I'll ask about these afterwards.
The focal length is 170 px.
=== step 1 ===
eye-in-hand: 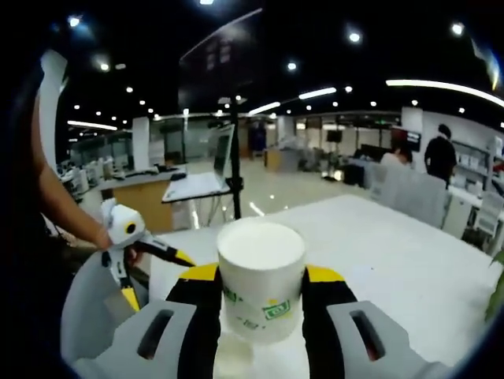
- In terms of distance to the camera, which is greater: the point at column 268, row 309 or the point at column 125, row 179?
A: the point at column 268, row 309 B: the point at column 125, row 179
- B
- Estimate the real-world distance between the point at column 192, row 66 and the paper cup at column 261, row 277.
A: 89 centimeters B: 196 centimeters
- A
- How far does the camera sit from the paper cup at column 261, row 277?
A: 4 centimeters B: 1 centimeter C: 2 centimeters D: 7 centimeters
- D
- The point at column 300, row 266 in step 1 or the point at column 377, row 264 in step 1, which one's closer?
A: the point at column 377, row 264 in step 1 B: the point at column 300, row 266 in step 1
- B
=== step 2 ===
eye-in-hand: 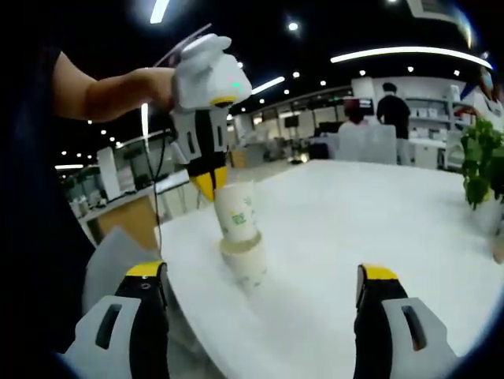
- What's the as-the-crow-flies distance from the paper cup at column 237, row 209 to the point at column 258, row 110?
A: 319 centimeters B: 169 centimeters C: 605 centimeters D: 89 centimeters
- C
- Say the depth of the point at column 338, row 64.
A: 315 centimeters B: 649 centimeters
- A
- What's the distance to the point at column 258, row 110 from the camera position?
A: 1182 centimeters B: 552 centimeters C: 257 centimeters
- B
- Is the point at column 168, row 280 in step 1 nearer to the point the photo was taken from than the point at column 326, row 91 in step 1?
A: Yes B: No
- A
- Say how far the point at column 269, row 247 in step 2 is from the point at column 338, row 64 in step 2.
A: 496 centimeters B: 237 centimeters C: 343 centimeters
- A
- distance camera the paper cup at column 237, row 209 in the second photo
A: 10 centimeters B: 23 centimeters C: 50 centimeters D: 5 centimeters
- B
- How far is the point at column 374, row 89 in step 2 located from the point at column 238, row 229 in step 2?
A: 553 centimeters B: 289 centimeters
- A
